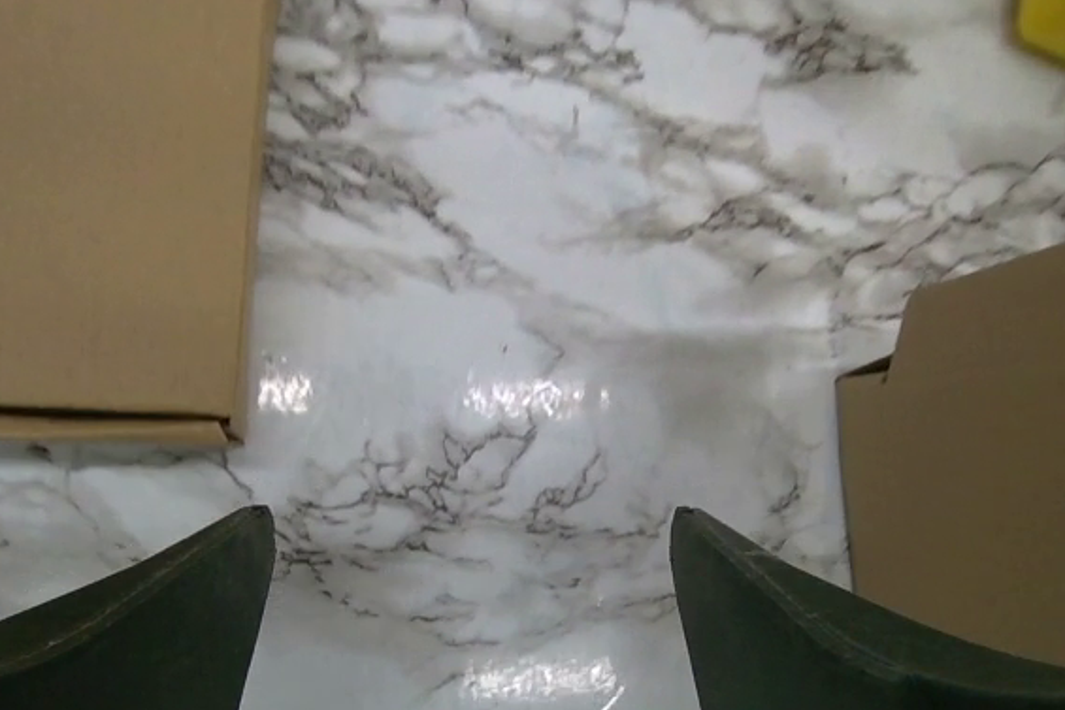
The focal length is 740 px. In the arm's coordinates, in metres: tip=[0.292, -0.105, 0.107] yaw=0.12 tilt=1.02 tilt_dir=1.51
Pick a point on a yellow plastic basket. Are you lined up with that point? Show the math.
Yellow plastic basket: at (1058, 2)
Spot straight below the gripper: (402, 526)
Offset right in the image ≈ 0.239 m
Offset up in the image ≈ 0.197 m
Image right, in the arm's axes = (cos(yaw), sin(yaw)) = (cos(0.12), sin(0.12)) = (0.993, 0.120)
Image up, in the arm's axes = (-sin(yaw), cos(yaw)) = (-0.120, 0.993)
Move = offset right · image right + offset up · image up = 0.239 · (0.993, 0.120) + 0.197 · (-0.120, 0.993) = (0.214, 0.224) m
New position = tip + move = (0.292, -0.105) + (0.214, 0.224) = (0.506, 0.119) m
Distance to move = √(0.214² + 0.224²) = 0.310 m
Lined up (within 0.02 m)? 0.310 ≥ 0.02, so no
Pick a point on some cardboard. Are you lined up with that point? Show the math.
Cardboard: at (78, 113)
Spot straight below the gripper: (402, 526)
Offset right in the image ≈ -0.082 m
Offset up in the image ≈ 0.088 m
Image right, in the arm's axes = (cos(yaw), sin(yaw)) = (cos(0.12), sin(0.12)) = (0.993, 0.120)
Image up, in the arm's axes = (-sin(yaw), cos(yaw)) = (-0.120, 0.993)
Move = offset right · image right + offset up · image up = -0.082 · (0.993, 0.120) + 0.088 · (-0.120, 0.993) = (-0.092, 0.078) m
New position = tip + move = (0.292, -0.105) + (-0.092, 0.078) = (0.200, -0.027) m
Distance to move = √((-0.092)² + 0.078²) = 0.121 m
Lined up (within 0.02 m)? 0.121 ≥ 0.02, so no
